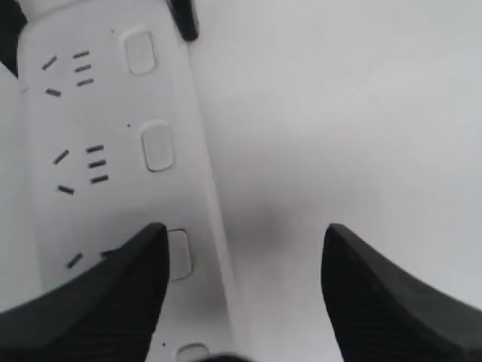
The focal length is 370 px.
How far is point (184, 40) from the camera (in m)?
0.17
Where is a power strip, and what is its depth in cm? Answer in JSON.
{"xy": [119, 160], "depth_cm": 14.9}
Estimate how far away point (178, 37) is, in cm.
16.1
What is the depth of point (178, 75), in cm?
15.4
